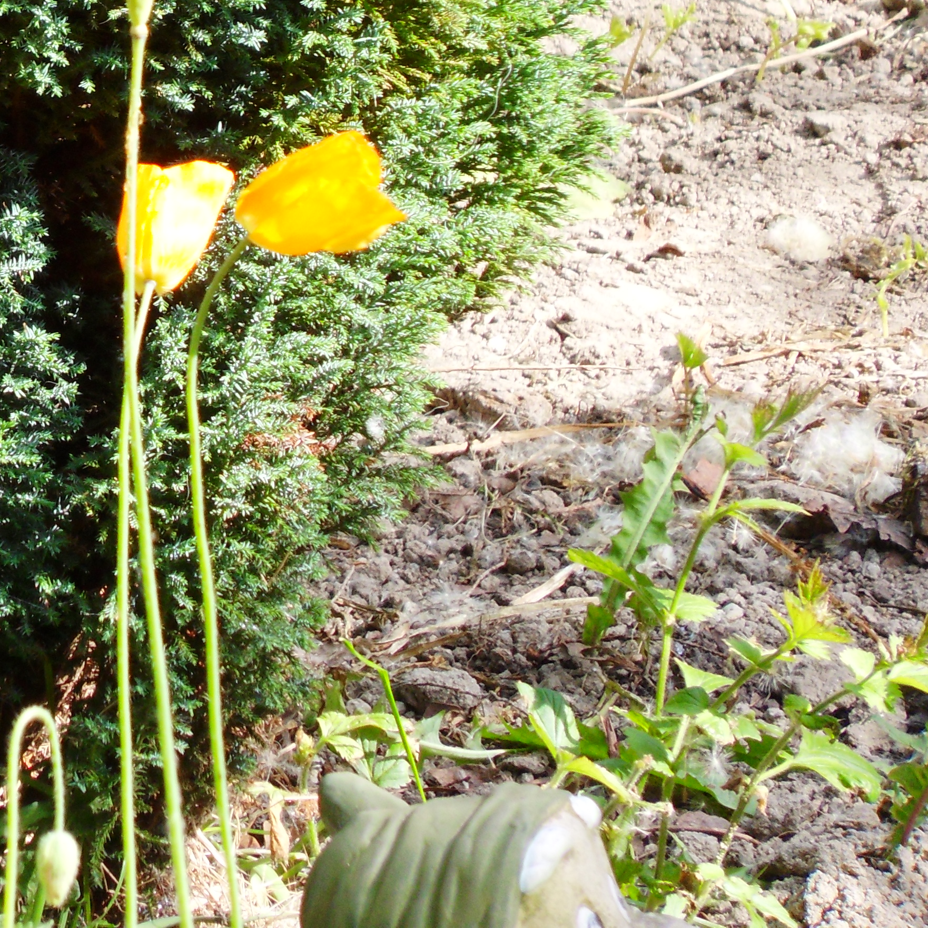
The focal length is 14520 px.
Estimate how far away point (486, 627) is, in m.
4.147
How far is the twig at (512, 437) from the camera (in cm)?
432.0
